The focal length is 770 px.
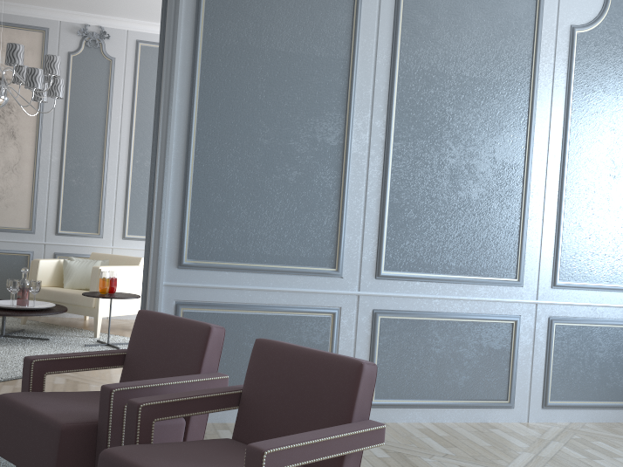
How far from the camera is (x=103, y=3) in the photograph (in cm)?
659

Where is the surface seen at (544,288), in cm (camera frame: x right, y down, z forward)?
(127, 30, 422)

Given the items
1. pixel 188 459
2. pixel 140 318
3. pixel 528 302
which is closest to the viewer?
pixel 188 459

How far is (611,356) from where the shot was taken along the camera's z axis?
4.34 meters

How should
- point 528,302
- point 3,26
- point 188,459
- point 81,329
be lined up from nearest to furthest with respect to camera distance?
point 188,459, point 528,302, point 81,329, point 3,26

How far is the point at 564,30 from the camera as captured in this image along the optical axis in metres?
4.21

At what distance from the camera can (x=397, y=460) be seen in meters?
3.35

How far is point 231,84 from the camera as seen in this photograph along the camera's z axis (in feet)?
12.2

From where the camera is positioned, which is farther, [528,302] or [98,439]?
[528,302]

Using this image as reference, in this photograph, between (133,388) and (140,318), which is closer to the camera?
(133,388)

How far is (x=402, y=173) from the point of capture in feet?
13.1

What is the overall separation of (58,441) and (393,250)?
215 cm

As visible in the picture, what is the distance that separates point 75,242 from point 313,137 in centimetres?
390

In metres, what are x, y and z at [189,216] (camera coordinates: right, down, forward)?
(-0.58, -0.08, 3.69)

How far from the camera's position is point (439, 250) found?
13.3 feet

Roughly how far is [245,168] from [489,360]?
1664 mm

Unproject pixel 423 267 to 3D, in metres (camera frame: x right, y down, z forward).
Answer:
(0.58, 0.18, 4.02)

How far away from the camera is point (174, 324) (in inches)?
108

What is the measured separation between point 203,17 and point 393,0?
976mm

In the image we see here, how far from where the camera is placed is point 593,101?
14.0ft

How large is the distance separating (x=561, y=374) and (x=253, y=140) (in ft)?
6.98

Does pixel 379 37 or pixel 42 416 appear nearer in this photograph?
pixel 42 416

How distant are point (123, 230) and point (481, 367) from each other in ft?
13.4
